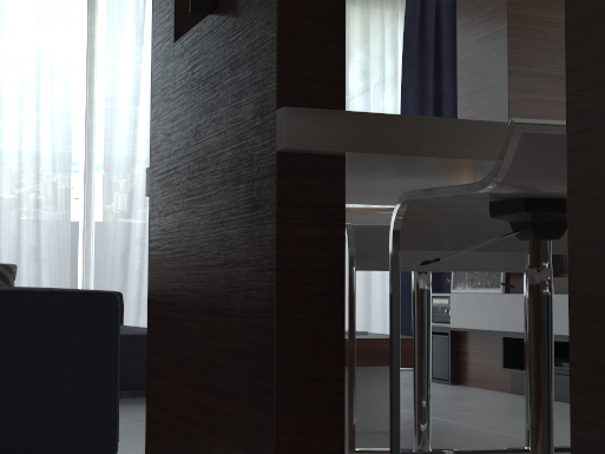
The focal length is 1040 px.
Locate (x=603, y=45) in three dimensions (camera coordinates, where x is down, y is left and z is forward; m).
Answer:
(-0.14, -0.23, 0.83)

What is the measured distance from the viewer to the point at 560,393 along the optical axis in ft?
16.4

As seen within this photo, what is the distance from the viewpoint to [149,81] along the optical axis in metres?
6.45

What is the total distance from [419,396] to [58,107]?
4.53 meters

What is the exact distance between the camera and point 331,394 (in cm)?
149

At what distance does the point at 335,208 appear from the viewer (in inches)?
59.3

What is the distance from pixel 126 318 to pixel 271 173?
16.4ft

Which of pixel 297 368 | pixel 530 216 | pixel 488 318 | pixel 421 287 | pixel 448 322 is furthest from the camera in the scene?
pixel 448 322

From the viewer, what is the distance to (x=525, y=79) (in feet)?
18.1

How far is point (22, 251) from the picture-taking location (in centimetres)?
615

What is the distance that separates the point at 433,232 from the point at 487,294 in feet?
12.2

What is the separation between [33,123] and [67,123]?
0.68 feet

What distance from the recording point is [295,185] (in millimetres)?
1483

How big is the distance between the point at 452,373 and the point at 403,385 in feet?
0.91

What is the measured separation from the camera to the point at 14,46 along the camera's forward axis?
245 inches

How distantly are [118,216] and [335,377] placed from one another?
5015 mm

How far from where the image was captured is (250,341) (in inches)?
61.0

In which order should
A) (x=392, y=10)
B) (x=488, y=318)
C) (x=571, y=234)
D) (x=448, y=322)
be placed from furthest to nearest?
(x=392, y=10) → (x=448, y=322) → (x=488, y=318) → (x=571, y=234)

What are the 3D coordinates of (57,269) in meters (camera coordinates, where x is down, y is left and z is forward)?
(0.26, 1.48, 6.22)

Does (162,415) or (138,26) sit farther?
(138,26)

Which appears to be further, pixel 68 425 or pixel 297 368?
pixel 68 425

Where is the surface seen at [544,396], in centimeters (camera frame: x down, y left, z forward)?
(27, -38, 169)
